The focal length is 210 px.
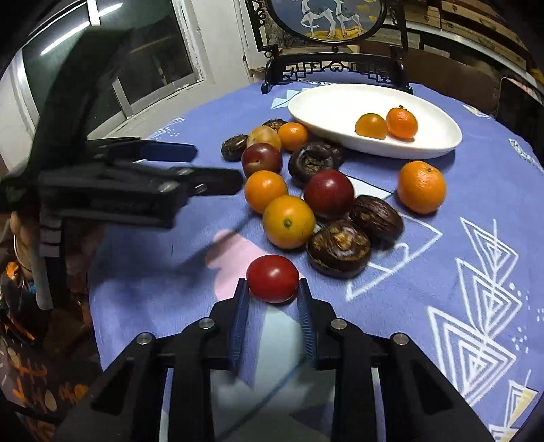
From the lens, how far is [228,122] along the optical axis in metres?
0.338

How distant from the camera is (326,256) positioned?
121 millimetres

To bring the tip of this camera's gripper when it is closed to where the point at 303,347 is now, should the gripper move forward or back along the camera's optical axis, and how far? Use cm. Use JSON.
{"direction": "back", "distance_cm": 2.6}

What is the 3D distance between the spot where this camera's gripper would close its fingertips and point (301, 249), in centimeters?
3.6

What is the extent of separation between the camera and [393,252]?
13.2cm

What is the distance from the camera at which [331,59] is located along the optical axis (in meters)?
0.390

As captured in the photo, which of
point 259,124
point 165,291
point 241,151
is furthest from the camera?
point 259,124

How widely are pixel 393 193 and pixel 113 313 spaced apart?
0.269 m

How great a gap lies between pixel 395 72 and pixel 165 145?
57.7 cm

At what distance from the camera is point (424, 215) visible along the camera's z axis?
14.5 centimetres

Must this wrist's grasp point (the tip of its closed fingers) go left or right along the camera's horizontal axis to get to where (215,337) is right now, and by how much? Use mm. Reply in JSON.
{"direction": "left", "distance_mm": 24}

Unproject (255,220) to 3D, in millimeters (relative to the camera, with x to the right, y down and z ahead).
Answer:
(-15, -9, 173)

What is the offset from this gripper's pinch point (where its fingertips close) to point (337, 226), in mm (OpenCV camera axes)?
(40, -40, 1)

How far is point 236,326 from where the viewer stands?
8.1cm

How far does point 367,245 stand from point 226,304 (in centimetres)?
8.8

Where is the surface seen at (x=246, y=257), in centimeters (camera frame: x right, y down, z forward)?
(-2.0, 1.9, 15.0)

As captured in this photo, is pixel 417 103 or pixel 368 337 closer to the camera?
pixel 368 337

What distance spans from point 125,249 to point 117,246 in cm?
1.9

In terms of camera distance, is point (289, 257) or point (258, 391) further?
point (289, 257)

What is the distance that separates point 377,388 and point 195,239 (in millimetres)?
170

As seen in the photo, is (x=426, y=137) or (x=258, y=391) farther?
(x=426, y=137)

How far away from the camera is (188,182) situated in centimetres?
9.6

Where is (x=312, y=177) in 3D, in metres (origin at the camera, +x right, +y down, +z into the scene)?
(0.029, -0.040, 0.149)

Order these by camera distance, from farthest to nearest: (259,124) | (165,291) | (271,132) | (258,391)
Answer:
(259,124) → (271,132) → (165,291) → (258,391)

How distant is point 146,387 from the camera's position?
0.042 meters

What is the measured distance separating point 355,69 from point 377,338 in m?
0.597

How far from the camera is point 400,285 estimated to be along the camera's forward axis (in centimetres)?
11.6
